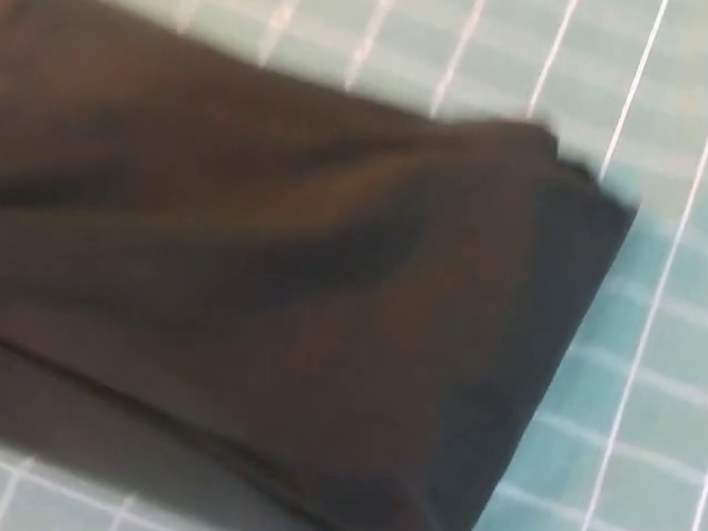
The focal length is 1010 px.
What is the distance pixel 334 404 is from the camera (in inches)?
17.46

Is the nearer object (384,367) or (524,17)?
(384,367)

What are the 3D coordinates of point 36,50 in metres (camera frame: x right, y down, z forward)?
(-0.160, -0.108, 0.534)

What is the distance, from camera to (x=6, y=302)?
18.15 inches

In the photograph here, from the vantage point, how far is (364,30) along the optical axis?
562 millimetres

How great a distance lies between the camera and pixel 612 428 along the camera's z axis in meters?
0.467

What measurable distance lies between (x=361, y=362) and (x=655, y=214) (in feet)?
0.596

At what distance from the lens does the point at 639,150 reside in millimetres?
536

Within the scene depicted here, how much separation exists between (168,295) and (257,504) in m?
0.103

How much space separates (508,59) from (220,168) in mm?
173

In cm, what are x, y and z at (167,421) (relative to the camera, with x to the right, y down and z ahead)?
(-8.1, 6.8, 44.6)

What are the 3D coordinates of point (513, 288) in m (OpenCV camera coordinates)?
(0.074, 0.011, 0.466)

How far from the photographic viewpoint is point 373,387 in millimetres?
446

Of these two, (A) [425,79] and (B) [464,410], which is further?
(A) [425,79]

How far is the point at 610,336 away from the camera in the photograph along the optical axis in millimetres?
488

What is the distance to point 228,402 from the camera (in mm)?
445

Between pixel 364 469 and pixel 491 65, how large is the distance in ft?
0.801

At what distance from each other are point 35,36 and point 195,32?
8.0cm

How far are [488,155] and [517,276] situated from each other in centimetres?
6.8

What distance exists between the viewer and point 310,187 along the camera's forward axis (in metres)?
0.493

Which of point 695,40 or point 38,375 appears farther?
point 695,40
